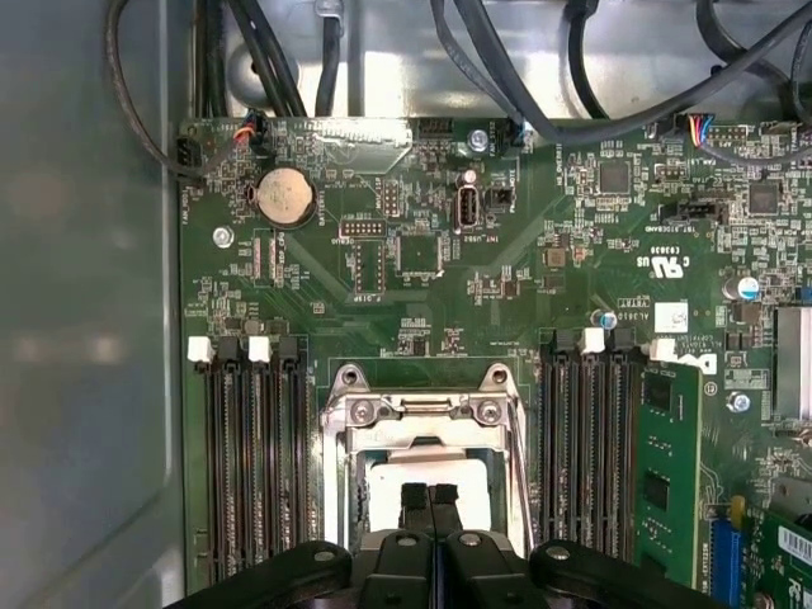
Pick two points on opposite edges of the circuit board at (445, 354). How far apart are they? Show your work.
True size ≈ 21.6 cm
Opposite edges: (189, 353), (774, 357)
Size in the image = sqrt((774 - 189)^2 + (357 - 353)^2) = 585 px
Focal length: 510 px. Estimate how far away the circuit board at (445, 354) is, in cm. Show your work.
Distance = focal length * true size / size in the image = 510 * 21.6 / 585 = 18.8 cm
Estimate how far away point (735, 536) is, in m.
0.182
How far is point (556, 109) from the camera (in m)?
0.201
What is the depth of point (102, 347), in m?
0.140
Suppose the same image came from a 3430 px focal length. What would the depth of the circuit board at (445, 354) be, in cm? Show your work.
Distance = focal length * true size / size in the image = 3430 * 21.6 / 585 = 126.6 cm
